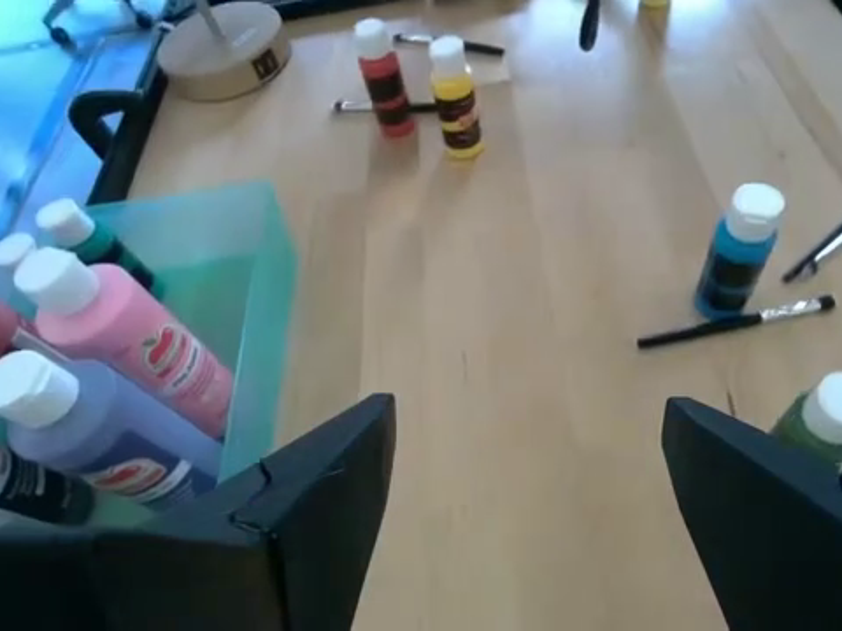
Input: Sweeping a ruler's edge bottom-to-top across the picture, which object does it meet first, the pale pink bottle near (102, 318) or the purple bottle near (90, 428)?
A: the purple bottle
B: the pale pink bottle
Output: A
Input: The pale pink bottle near (102, 318) lands on which side, right or left, if the image is flipped top-to-bottom?
A: right
B: left
Output: B
Input: Compared with the purple bottle near (90, 428), does the pale pink bottle near (102, 318) have more room between it and the photo's bottom edge?
A: no
B: yes
Output: B
